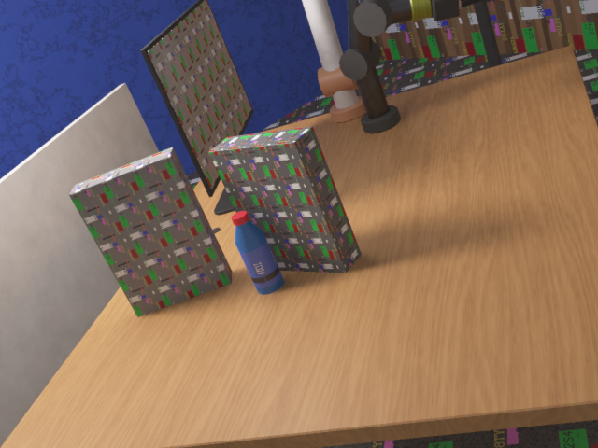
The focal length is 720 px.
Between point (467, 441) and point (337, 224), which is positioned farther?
point (467, 441)

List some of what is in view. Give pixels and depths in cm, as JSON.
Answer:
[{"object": "bottle", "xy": [257, 255], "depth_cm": 130.4}, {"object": "box", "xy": [152, 232], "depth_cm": 137.3}, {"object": "monitor", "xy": [200, 90], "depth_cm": 166.3}]

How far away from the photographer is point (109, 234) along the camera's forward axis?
1.369 m

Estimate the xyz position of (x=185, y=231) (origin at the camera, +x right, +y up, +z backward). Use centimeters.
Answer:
(-21.6, -1.3, -137.6)

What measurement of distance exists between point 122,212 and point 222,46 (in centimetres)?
73.6

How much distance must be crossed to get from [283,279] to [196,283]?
0.186m

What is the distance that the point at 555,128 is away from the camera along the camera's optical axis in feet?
4.953

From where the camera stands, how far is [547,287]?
1058mm

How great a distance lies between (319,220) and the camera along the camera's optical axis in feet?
4.151

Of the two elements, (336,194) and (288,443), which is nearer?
(288,443)

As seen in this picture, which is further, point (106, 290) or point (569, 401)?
point (106, 290)

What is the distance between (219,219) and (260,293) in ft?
1.431

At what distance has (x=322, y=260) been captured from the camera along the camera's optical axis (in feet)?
4.326

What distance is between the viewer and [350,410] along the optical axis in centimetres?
97.9

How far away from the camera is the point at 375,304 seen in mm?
1180

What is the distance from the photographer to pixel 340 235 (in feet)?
4.232

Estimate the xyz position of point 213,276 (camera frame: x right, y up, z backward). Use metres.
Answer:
(-0.168, -0.104, -1.421)

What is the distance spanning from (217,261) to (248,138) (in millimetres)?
259
